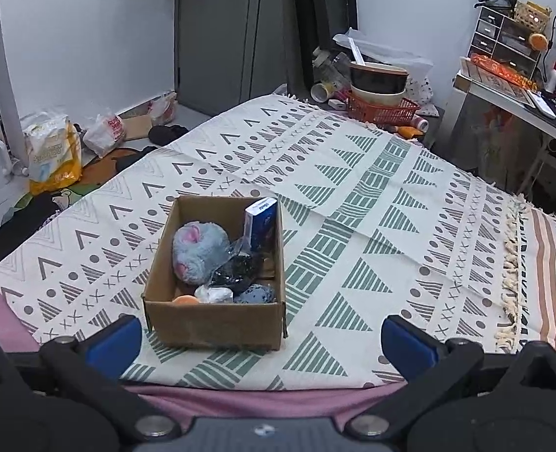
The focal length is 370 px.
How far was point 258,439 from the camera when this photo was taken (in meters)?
0.056

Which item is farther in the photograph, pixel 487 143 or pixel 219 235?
pixel 487 143

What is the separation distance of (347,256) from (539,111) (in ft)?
2.023

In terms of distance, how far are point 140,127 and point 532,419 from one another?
1.757m

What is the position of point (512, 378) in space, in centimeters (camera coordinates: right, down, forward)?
(5.5, 3.5, 6.7)

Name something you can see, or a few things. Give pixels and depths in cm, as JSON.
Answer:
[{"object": "fluffy blue-pink plush", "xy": [198, 250], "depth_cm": 46.9}, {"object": "upright blue carton", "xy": [262, 223], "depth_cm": 49.4}, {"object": "brown cardboard box", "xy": [212, 324], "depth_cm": 38.5}, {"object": "patterned blanket", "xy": [365, 218], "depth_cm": 63.4}]

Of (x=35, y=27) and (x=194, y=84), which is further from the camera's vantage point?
(x=194, y=84)

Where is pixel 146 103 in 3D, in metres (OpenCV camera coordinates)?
(-0.654, -0.617, 1.686)

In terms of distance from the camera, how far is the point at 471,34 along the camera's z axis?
0.978 meters

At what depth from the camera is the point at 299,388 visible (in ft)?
1.290

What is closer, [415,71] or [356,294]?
[356,294]

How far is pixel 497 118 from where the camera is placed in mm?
989

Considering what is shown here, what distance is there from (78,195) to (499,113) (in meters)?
1.506

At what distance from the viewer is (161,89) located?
176.4 cm

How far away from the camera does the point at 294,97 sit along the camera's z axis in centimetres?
99.6

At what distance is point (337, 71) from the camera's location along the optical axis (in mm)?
1041

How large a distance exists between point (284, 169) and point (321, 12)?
0.510m

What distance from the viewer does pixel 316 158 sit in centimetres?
77.4
